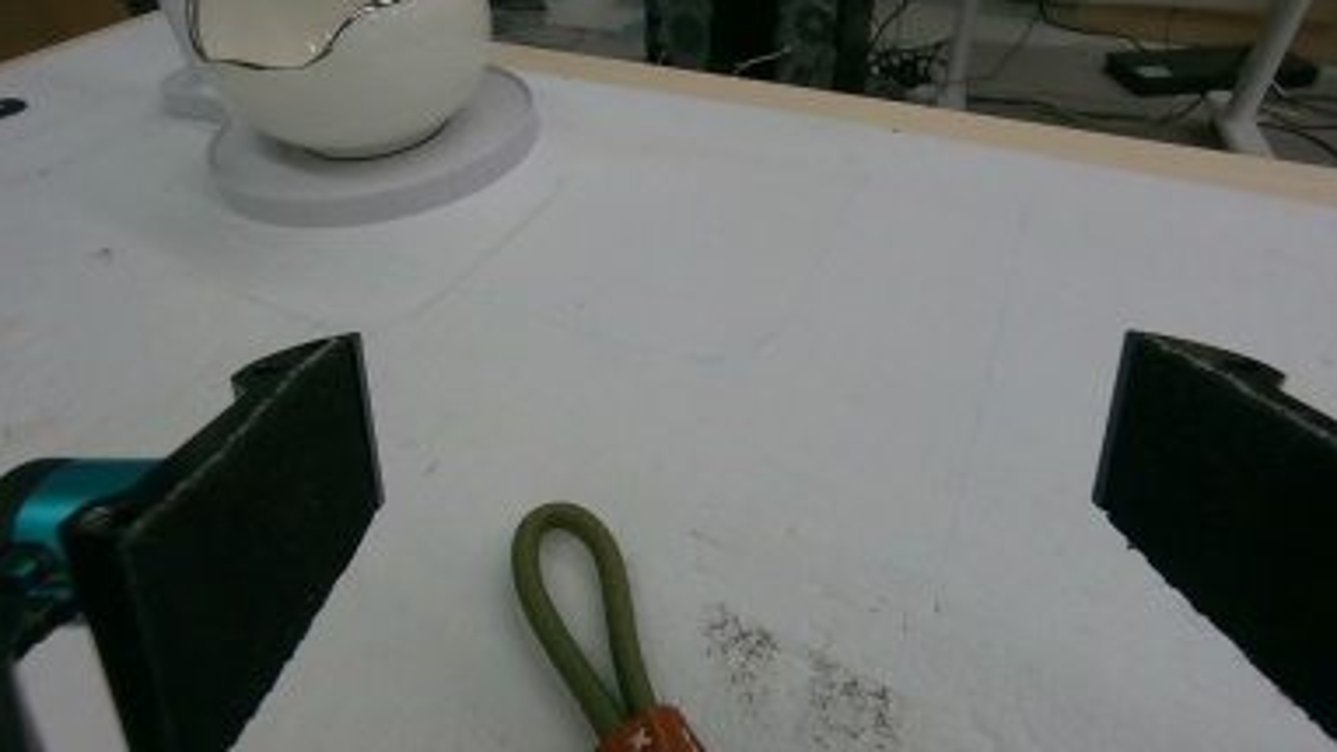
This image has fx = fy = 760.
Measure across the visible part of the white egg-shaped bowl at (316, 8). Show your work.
Physical size ≈ 13.2 cm
Edge pixels: (190, 34), (488, 34)
Size in the image = 488 − 190 = 298 px
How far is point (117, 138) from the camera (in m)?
0.437
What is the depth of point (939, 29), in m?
2.172
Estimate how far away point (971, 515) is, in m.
0.215
